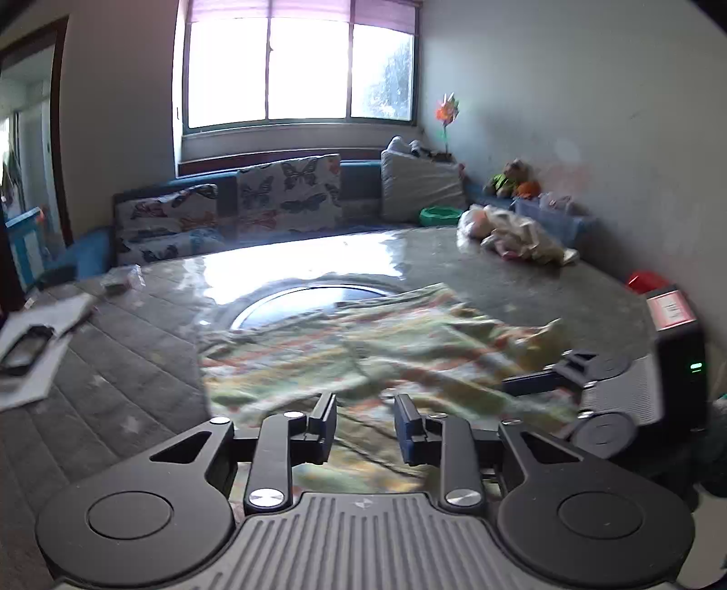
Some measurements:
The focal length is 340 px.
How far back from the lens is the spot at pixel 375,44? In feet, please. Approx. 7.3 ft
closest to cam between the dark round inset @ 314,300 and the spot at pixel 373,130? The dark round inset @ 314,300
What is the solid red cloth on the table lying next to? The cloth spread on the table isn't solid red; it is striped, mostly in pale green and beige tones.
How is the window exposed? It is overexposed, with most of the view outside washed out to white.
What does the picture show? Black robot grippers reach over a dark table with a striped, rumpled cloth on it, in a room with a cushioned blue seat beneath a bright window.
